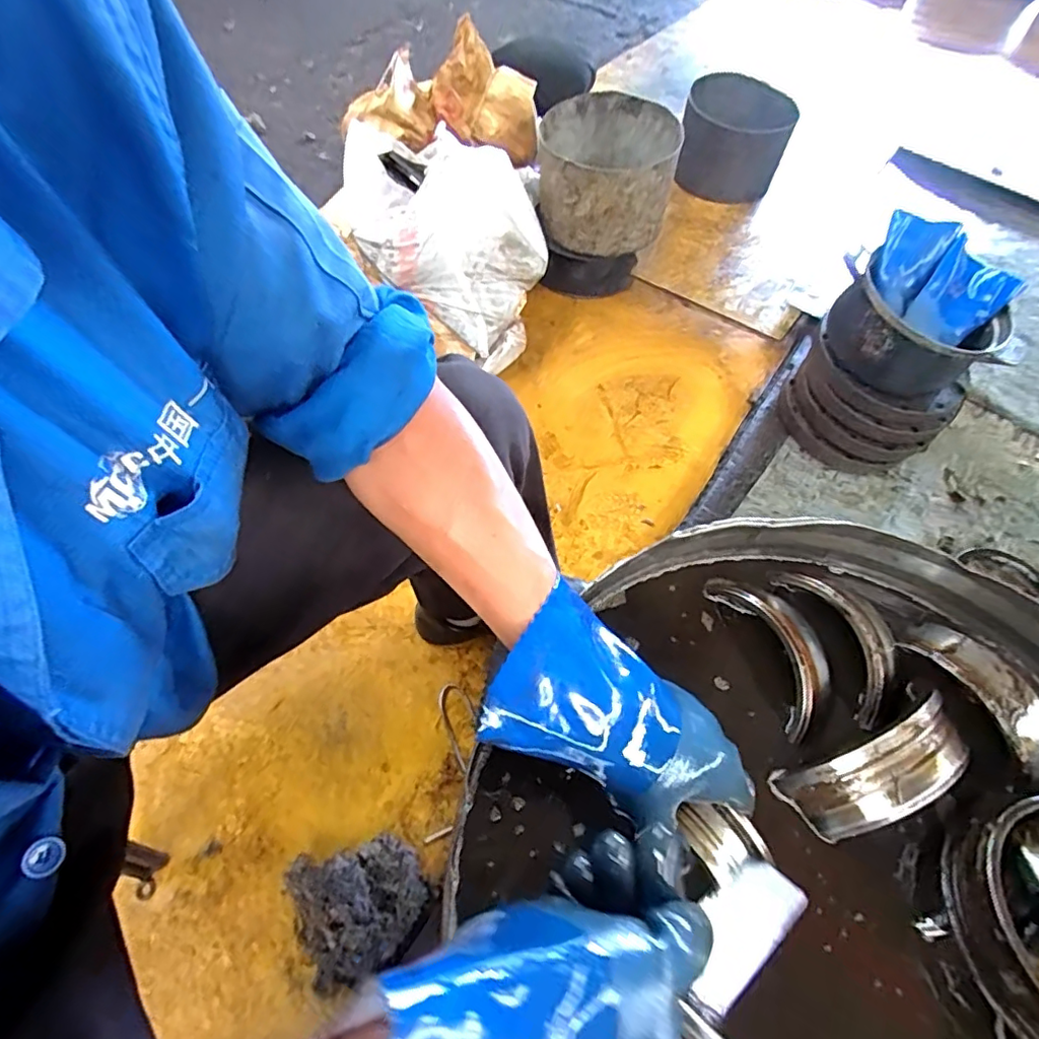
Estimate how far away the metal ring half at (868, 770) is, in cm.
43.5
